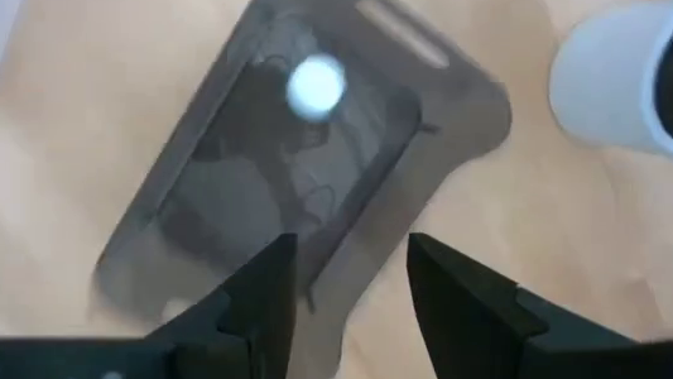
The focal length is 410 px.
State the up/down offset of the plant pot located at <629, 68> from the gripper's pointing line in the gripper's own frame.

The gripper's vertical error to the plant pot located at <629, 68>, expressed in its own frame, is 3.8 centimetres up.

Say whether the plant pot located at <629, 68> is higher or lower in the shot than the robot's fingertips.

The plant pot located at <629, 68> is higher in the shot.

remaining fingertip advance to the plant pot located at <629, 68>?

In the pointing direction, the distance still to close between the jaws and the plant pot located at <629, 68> is 16.4 centimetres.

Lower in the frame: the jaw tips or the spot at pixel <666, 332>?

The spot at pixel <666, 332> is lower in the frame.

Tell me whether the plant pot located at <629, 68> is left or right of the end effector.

Relative to the gripper, the plant pot located at <629, 68> is on the right.

